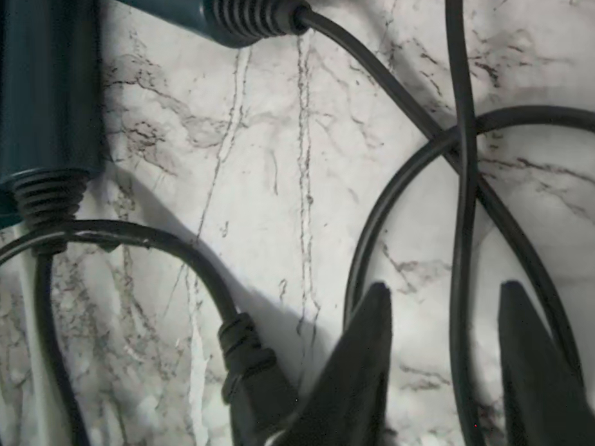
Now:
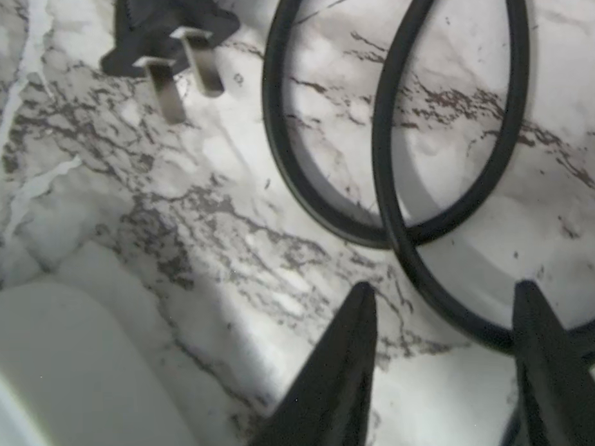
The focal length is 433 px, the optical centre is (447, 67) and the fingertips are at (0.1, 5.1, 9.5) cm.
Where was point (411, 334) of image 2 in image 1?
out of view
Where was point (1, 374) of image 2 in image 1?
out of view
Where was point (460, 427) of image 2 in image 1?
out of view
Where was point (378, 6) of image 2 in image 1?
[411, 332]
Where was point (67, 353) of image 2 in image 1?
out of view
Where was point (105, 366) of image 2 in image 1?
out of view
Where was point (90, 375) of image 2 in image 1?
out of view
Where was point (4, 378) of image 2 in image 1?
out of view
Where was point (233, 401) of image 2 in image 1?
out of view
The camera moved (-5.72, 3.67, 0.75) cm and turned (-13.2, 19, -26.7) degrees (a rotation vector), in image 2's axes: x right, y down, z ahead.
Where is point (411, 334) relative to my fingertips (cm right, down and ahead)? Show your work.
Match in image 1: out of view, so can't triangulate
Estimated depth ≈ 10.9 cm
Right of the camera ≈ -0.9 cm
Down from the camera ≈ 6.3 cm
From the fingertips = (right, down, depth) - fingertips = (-0.9, 6.3, 10.9) - (0.1, 5.1, 9.5) = (-1.0, 1.2, 1.4) cm
Is that point where the fingertips would close? maybe
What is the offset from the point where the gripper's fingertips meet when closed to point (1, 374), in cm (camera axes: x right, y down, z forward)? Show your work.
Match in image 1: out of view, so can't triangulate
Estimated depth ≈ 8.6 cm
Right of the camera ≈ -8.9 cm
Down from the camera ≈ 5.7 cm
From the fingertips = (right, down, depth) - fingertips = (-8.9, 5.7, 8.6) - (0.1, 5.1, 9.5) = (-9.0, 0.6, -0.9) cm
Is that point where the fingertips would close? no
